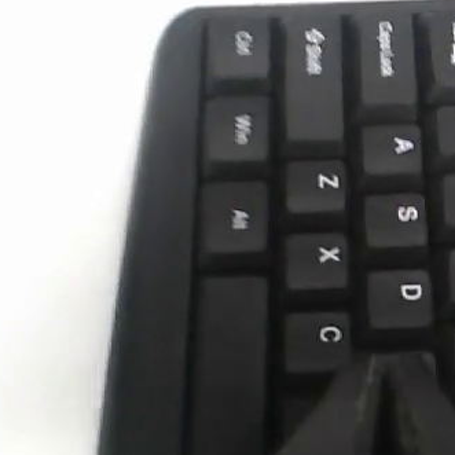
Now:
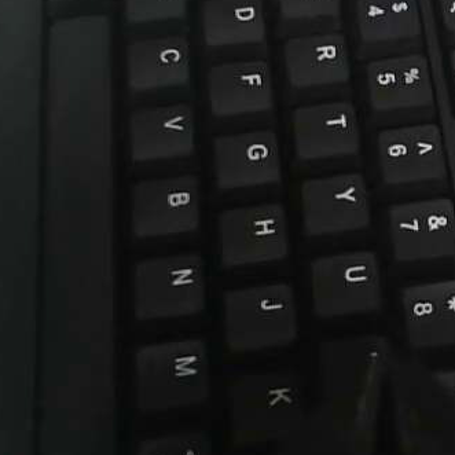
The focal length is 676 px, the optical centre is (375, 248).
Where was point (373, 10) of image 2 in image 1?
out of view
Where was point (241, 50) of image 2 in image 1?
[403, 333]
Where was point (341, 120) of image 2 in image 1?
out of view
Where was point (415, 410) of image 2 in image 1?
on the gripper
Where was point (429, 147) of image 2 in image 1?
out of view
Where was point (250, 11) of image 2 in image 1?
[416, 289]
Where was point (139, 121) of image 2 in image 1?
[290, 411]
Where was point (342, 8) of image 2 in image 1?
out of view
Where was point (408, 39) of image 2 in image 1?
out of view
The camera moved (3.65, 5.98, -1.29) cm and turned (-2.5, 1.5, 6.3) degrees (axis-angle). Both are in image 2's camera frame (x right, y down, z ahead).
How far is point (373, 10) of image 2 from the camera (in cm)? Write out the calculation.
In image 1: out of view, so can't triangulate
Depth by eye ≈ 16.6 cm
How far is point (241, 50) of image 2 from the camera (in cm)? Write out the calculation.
In image 1: (403, 333)
Lens distortion: small
With the camera's turn undone = (403, 333) rotated by (2.5, -1.5, -6.3) degrees = (393, 301)
Disparity in y = 301 - 50 = 251 px
Pixels from centre = 301 - 248 = 53 px
Depth = (focal length · move down - pixels from centre · move ahead) / disparity = (676 · 5.98 - 53 · (-1.29)) / 251 = (4042.48 - (-68.37)) / 251 = 4110.85 / 251 = 16.4 cm
